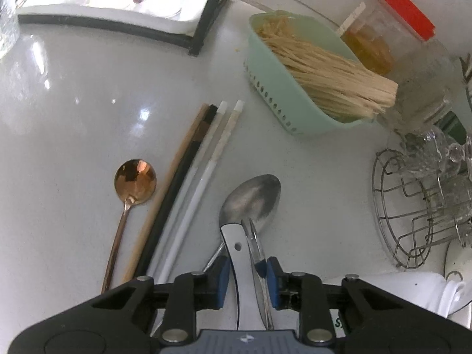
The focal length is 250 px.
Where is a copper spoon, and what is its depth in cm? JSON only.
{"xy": [136, 183], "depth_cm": 16.0}
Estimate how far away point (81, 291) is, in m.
0.132
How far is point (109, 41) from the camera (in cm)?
17.9
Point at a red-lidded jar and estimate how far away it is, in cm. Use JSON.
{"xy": [399, 42], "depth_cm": 20.4}
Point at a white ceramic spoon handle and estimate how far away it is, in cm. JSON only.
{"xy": [237, 252], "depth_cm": 16.6}
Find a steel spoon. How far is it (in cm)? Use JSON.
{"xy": [253, 201], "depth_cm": 17.7}
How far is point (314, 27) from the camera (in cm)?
21.8
